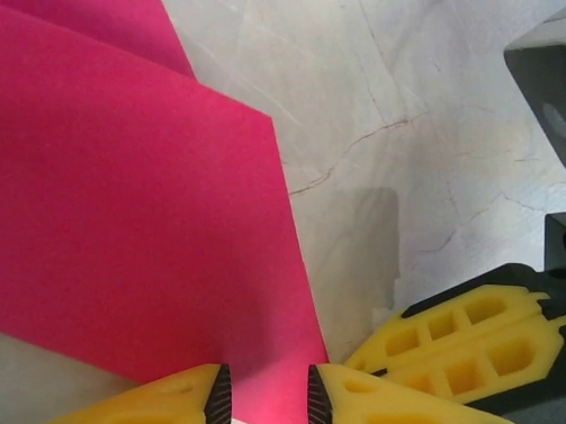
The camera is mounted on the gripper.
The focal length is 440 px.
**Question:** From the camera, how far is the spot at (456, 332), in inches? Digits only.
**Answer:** 4.6

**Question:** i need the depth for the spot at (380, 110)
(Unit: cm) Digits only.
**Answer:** 12.4

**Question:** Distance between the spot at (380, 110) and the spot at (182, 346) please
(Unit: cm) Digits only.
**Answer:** 8.2

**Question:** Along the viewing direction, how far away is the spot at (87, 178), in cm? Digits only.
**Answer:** 6.5

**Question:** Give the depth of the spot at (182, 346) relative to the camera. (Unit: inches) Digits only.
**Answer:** 3.3

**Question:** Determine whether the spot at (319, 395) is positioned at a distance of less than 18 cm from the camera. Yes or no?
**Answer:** yes

